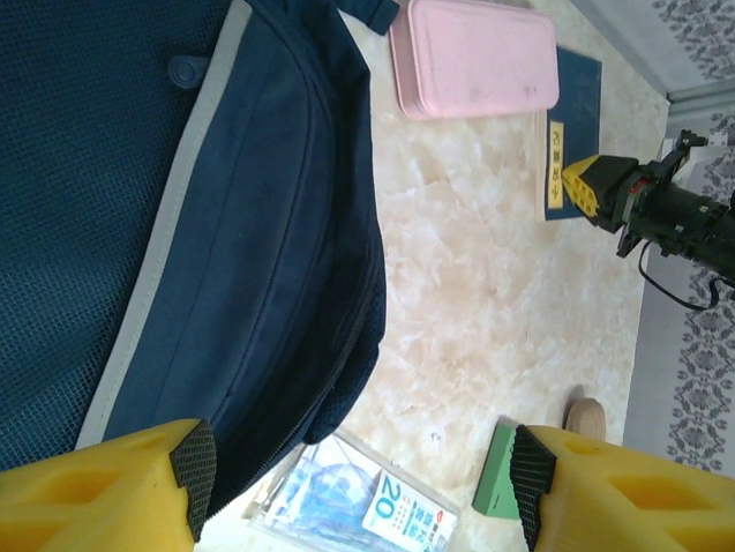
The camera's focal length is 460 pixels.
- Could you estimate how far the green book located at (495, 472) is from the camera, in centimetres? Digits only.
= 46.8
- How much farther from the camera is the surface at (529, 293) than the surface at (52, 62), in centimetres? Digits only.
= 34.2
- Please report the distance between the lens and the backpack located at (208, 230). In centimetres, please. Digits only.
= 20.8
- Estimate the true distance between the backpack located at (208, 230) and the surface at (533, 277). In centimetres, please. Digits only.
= 39.8
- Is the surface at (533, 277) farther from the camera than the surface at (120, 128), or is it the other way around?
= surface at (533, 277)
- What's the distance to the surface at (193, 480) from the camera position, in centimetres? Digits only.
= 8.4
